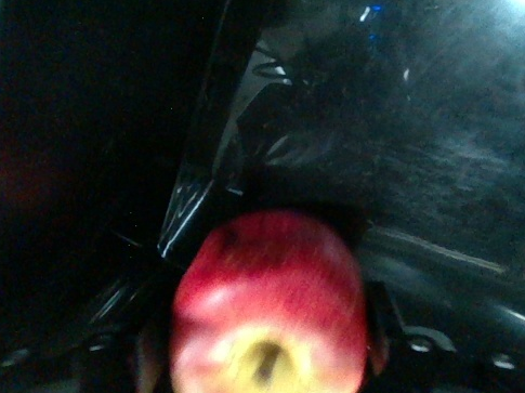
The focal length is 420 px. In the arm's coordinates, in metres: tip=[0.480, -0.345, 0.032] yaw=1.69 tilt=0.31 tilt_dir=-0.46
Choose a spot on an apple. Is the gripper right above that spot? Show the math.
Apple: at (268, 323)
Where the gripper would land: (271, 312)
Gap right in the image ≈ 0.008 m
Gap up in the image ≈ 0.025 m (measured in the arm's xy plane; from this camera angle, the point appears below the landing spot)
Image right, in the arm's axes = (cos(yaw), sin(yaw)) = (cos(1.69), sin(1.69)) = (-0.119, 0.993)
Image up, in the arm's axes = (-sin(yaw), cos(yaw)) = (-0.993, -0.119)
Move = gap right * image right + gap up * image up = 0.008 * (-0.119, 0.993) + 0.025 * (-0.993, -0.119) = (-0.026, 0.005) m
New position = tip + move = (0.480, -0.345) + (-0.026, 0.005) = (0.454, -0.340) m
Length of the move = sqrt((-0.026)^2 + 0.005^2) = 0.026 m
Lined up (within 0.02 m)? 0.026 >= 0.02, so no
